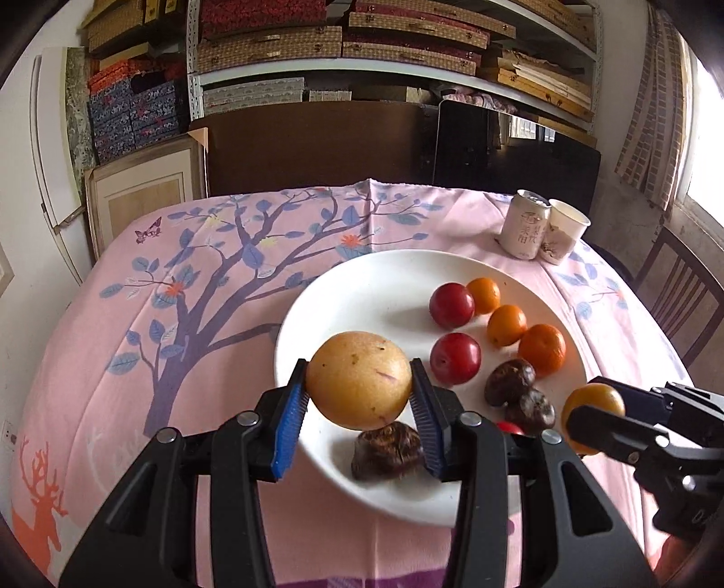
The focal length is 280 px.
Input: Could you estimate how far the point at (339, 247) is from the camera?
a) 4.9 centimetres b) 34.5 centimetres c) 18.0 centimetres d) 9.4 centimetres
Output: b
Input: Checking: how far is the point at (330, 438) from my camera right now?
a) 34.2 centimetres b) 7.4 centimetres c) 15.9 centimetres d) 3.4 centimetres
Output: c
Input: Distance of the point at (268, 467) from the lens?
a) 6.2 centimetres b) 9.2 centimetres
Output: a
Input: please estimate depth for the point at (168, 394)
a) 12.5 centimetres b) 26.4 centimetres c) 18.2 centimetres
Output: c
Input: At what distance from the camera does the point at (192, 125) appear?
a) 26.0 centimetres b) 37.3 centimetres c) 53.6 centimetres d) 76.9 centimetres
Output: d
